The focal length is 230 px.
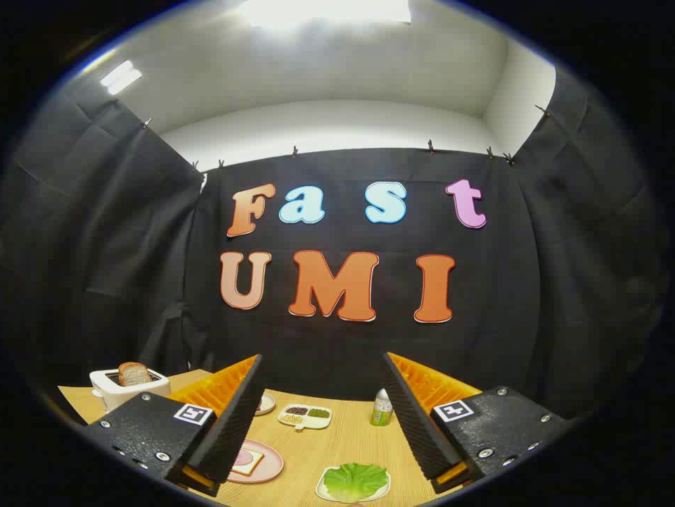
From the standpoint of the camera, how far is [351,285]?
0.944 meters

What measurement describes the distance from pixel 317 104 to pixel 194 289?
6.990 ft

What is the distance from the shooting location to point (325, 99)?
1.839 meters

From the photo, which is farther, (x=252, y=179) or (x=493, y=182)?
(x=252, y=179)

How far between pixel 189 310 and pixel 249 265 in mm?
531

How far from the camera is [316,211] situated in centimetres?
109.4

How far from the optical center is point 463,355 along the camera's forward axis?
2.499 feet

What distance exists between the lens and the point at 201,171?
1603mm

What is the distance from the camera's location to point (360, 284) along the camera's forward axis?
936mm

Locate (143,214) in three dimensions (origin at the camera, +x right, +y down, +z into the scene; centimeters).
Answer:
(-108.9, -27.2, 94.1)

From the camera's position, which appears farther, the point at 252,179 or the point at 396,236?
the point at 252,179

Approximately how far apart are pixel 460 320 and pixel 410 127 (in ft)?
5.586

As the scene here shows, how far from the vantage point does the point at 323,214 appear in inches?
42.68

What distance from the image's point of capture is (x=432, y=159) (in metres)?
1.056

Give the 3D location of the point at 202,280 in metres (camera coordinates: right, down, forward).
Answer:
(-0.779, 0.175, 1.167)

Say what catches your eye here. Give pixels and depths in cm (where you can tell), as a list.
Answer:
- green lettuce leaf (355, 480)
- small green-labelled bottle (382, 408): 51.7 cm
- pale wooden counter (353, 440)
- white two-slot toaster (124, 393)
- round pink plate (264, 465)

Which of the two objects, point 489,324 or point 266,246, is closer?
point 489,324

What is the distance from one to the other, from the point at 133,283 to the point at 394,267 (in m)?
1.288
